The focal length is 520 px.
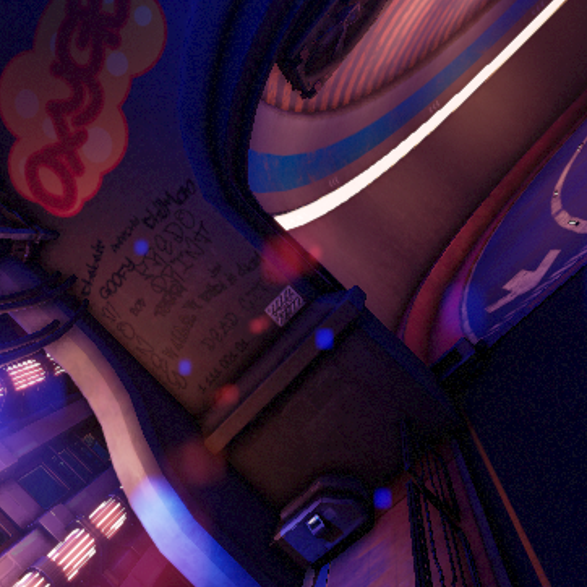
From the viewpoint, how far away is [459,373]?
15.2 meters

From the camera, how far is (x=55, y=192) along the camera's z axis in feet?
45.6

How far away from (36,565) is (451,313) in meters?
19.0

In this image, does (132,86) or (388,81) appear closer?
(132,86)

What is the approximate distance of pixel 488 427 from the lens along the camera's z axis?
451 inches

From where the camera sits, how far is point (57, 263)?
46.3 feet

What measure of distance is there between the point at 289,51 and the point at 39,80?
26.8ft

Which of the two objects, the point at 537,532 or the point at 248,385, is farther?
the point at 248,385

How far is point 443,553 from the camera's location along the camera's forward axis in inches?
325

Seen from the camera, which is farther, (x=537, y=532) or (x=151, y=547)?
(x=151, y=547)

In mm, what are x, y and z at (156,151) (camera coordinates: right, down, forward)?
(-3529, -3509, 13379)

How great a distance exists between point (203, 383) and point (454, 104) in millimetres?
38693

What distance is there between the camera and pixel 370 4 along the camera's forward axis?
2238cm

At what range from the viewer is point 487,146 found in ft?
143

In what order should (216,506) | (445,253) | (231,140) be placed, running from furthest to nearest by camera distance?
(445,253) > (231,140) > (216,506)

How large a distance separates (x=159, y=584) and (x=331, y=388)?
7.16 meters

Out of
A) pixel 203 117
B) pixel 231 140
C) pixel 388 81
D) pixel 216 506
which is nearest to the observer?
pixel 216 506

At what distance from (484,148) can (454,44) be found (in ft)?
25.6

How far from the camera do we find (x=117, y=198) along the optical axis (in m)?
13.6

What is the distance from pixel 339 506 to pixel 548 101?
45628 mm

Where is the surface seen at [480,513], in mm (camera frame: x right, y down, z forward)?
(3040, 3641, 8460)

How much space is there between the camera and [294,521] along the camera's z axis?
37.2ft

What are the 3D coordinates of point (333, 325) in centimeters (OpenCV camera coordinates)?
(88, 81, 1231)
